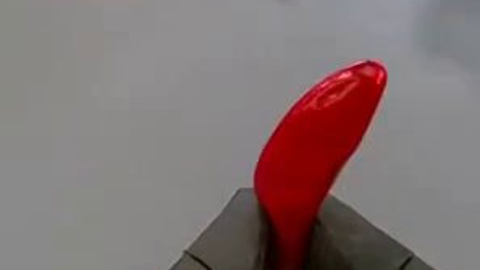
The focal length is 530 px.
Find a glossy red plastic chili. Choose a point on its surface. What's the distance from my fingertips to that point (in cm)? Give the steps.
Where the fingertips would meet: pixel (286, 213), depth ≈ 11.0 cm
Glossy red plastic chili: pixel (317, 135), depth ≈ 8.7 cm
Ahead = object depth − fingertip depth = 8.7 − 11.0 = -2.3 cm
Right of the fingertips ≈ 0.3 cm
Down from the fingertips ≈ -1.7 cm
Total distance = √(ahead² + right² + down²) = √((-2.3)² + 0.3² + (-1.7)²) = 2.9 cm
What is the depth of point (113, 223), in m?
0.261
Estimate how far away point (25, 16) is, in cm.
33.6
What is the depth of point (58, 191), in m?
0.267
